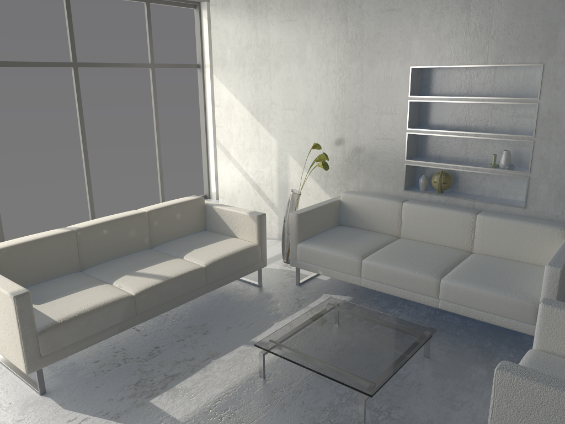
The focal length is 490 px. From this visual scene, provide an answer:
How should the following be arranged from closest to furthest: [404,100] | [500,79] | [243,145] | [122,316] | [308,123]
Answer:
1. [122,316]
2. [500,79]
3. [404,100]
4. [308,123]
5. [243,145]

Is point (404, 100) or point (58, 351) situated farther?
point (404, 100)

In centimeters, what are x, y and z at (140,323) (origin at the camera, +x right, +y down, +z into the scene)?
(-97, 76, 332)

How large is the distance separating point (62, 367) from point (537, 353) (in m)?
2.52

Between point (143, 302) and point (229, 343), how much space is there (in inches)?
23.2

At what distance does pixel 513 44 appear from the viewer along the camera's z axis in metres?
3.30

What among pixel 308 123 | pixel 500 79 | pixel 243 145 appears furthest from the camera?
pixel 243 145

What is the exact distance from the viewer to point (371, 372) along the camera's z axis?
2423 mm

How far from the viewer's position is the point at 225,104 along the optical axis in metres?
5.11

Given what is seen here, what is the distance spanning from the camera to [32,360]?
250cm

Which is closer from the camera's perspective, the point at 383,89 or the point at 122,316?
the point at 122,316

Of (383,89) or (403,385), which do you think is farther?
(383,89)

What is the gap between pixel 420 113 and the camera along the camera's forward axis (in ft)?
13.2

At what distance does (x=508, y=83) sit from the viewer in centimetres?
356

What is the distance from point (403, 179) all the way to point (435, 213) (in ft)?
1.59

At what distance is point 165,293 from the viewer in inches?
122

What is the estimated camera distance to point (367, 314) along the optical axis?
302 centimetres

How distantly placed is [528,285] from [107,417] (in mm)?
2476

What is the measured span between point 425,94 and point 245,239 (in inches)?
73.5

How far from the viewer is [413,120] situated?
156 inches

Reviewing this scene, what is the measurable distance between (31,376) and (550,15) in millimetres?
3827

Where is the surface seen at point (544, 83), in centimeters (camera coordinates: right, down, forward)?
(173, -85, 323)

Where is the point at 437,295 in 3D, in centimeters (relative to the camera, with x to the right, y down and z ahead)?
(99, 53, 313)
